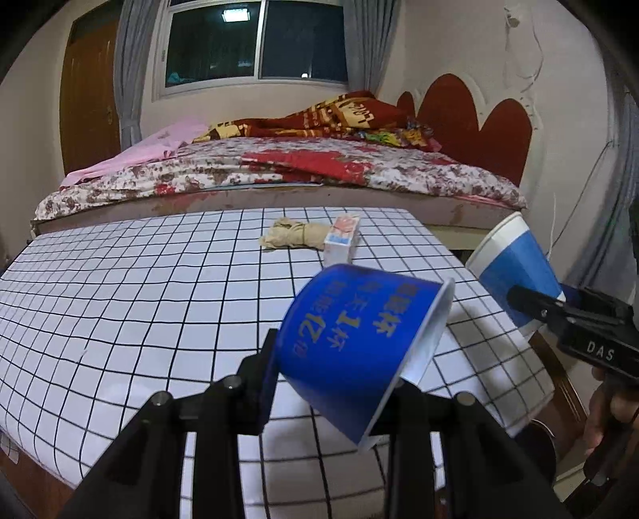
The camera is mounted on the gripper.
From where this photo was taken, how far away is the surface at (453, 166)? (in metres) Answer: about 0.689 metres
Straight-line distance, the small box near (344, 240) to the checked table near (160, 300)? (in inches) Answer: about 10.2 inches
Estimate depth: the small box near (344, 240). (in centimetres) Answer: about 32.4 centimetres
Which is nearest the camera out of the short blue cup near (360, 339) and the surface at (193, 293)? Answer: the short blue cup near (360, 339)
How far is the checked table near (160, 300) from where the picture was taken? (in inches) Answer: about 10.9 inches
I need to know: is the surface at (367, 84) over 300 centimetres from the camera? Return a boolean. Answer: false
